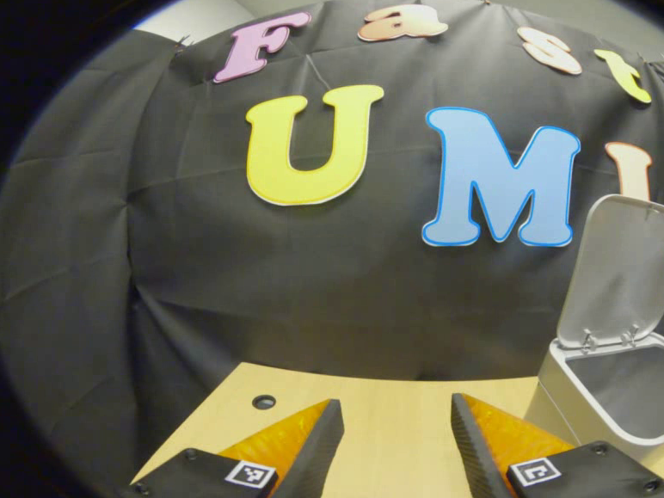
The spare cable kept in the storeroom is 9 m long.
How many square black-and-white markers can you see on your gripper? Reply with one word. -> Two
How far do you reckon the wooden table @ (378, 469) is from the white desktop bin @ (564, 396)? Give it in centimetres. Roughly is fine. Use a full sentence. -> The 3D distance between the wooden table @ (378, 469) and the white desktop bin @ (564, 396) comes to 35 centimetres.
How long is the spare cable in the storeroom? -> The spare cable is 9 m long.
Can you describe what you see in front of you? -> Colourful letters hang on a dark backdrop behind a light surface, with an open-lidded bin on the right and my gripper's fingers at the bottom.
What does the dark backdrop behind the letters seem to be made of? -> Black fabric or sheeting
